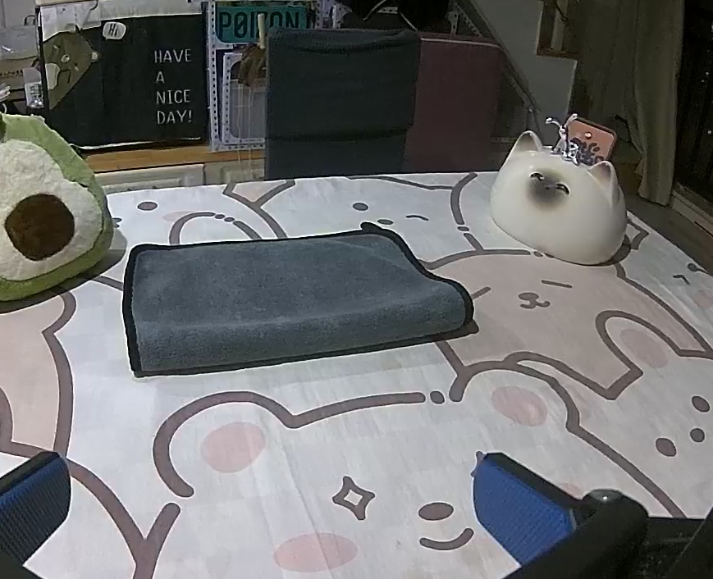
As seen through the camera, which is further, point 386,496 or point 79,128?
point 79,128

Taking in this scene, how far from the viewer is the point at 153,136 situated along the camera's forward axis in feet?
7.164

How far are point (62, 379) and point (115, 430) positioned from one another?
0.077m

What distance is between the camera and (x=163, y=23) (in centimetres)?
195.7

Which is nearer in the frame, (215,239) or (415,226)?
(215,239)

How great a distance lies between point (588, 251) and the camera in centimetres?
67.5

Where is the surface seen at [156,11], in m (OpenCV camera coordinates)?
(-0.677, -0.997, 1.926)

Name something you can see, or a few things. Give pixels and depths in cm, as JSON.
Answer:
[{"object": "dark grey towel", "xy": [290, 300], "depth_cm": 54.5}, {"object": "green avocado plush", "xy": [11, 210], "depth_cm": 48.8}, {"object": "bear-print cloth", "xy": [192, 456], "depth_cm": 39.6}, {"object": "white ceramic cat", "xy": [561, 206], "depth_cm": 66.5}, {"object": "dark chair", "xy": [340, 103], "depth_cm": 138.6}]

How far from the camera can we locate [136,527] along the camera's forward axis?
34.0 cm

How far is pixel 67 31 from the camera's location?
186.2 cm

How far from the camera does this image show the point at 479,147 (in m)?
2.326

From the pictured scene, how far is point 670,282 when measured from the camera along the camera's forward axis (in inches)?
26.84

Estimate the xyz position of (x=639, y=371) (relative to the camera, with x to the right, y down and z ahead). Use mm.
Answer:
(268, 73, 529)

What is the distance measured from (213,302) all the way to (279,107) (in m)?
0.904

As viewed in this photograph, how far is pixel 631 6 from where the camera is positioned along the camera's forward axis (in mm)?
2779

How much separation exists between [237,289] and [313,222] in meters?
0.181

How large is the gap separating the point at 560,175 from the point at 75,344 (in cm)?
54.0

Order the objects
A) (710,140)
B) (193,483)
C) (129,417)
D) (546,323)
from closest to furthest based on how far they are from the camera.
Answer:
1. (193,483)
2. (129,417)
3. (546,323)
4. (710,140)
